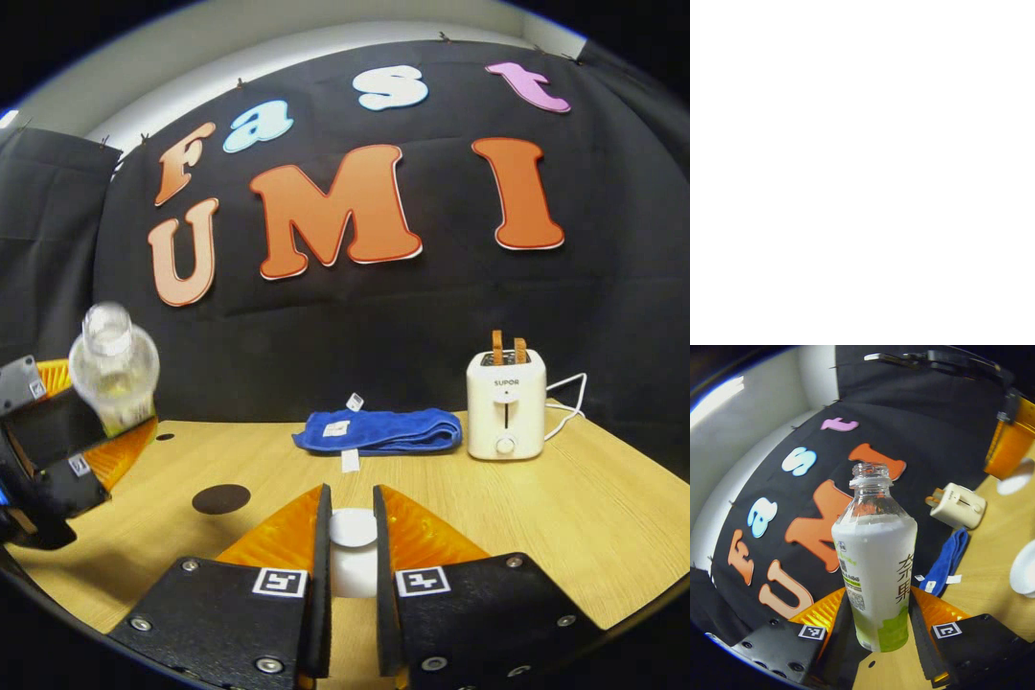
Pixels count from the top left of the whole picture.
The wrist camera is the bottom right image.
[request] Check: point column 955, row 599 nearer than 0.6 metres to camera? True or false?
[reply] true
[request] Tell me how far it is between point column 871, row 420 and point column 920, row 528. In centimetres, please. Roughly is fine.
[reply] 85 centimetres
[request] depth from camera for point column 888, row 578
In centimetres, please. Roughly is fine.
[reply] 9 centimetres
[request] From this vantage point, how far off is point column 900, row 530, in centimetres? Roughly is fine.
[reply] 8 centimetres
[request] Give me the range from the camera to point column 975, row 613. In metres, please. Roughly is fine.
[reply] 0.19 metres
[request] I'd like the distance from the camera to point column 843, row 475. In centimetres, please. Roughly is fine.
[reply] 74 centimetres
